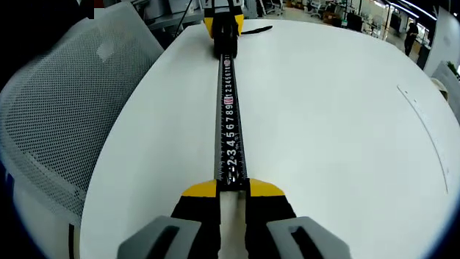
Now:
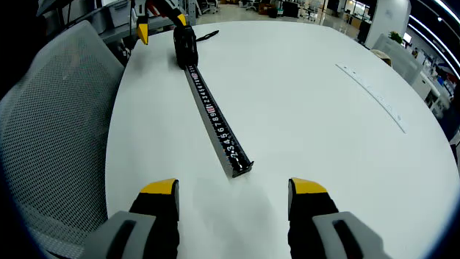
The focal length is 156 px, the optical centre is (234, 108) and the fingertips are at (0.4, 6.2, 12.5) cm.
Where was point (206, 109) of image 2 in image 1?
[223, 99]
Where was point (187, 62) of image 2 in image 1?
[224, 51]
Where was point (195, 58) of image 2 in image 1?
[233, 47]
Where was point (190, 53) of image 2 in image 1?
[229, 40]
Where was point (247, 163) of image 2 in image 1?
[243, 179]
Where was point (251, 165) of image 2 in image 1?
[247, 182]
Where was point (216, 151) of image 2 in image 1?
[215, 149]
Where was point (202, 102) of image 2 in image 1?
[222, 91]
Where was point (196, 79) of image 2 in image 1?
[227, 66]
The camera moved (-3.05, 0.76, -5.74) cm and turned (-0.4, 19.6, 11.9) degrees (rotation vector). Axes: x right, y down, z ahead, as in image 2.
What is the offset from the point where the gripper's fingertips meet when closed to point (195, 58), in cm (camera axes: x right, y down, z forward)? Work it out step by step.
Same point in image 1: (233, 47)
Lens distortion: too large to triangulate
Depth ≈ 31.0 cm
Right of the camera ≈ -8.4 cm
Down from the camera ≈ -10.5 cm
Offset = (right, down, depth) − fingertips = (-8.4, -10.5, 31.0) − (0.4, 6.2, 12.5) = (-8.8, -16.7, 18.5) cm
Is that point where the fingertips would close? no
